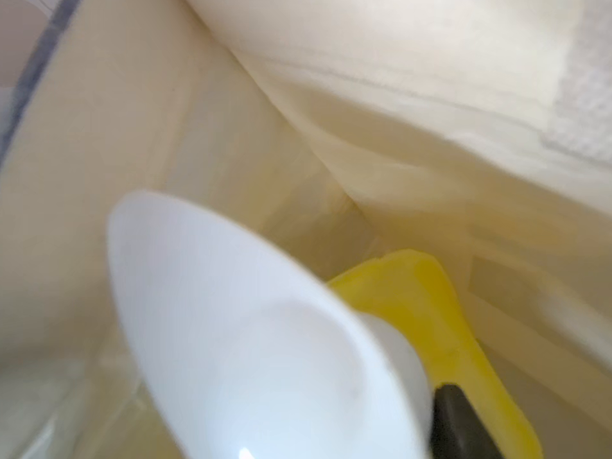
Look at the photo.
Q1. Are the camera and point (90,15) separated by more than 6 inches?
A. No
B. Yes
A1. A.

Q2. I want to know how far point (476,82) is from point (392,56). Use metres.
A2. 0.016 metres

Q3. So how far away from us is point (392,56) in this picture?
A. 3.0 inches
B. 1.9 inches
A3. A.

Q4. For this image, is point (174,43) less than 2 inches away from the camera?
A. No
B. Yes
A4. A.

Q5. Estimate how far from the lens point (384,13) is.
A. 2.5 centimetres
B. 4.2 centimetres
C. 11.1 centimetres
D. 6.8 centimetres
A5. D.

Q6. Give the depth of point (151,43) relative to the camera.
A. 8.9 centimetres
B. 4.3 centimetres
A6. A.

